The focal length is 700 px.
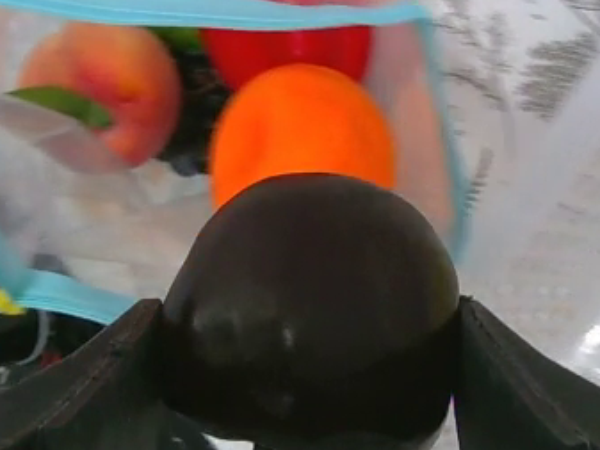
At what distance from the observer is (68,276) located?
0.233 metres

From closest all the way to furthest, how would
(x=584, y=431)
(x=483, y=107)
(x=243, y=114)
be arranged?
(x=584, y=431), (x=243, y=114), (x=483, y=107)

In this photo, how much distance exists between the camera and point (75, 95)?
298 mm

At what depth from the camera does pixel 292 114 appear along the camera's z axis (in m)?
0.247

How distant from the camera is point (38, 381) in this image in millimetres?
98

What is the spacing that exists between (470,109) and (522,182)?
0.121m

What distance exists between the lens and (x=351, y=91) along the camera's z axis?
25.3 cm

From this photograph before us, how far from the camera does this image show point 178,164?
34.4cm

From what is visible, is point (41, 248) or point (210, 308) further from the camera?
point (41, 248)

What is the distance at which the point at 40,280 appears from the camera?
0.747 ft

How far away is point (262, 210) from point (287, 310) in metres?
0.022

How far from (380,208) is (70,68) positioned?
20.6cm

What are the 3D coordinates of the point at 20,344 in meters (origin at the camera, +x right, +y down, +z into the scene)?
(-0.180, 0.077, 0.453)

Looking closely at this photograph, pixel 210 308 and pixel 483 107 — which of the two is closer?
pixel 210 308

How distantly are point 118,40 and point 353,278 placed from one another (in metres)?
0.218

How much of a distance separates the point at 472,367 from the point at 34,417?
7.4 cm

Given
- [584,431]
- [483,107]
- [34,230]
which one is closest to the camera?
[584,431]

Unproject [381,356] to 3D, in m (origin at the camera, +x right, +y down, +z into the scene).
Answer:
(0.014, 0.023, 0.121)

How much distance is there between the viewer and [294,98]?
25.0 centimetres

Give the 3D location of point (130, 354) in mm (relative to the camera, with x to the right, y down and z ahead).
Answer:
(-27, 21, 113)

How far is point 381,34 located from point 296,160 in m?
0.090

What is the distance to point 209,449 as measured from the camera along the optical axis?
0.417 meters

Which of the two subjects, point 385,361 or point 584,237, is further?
point 584,237
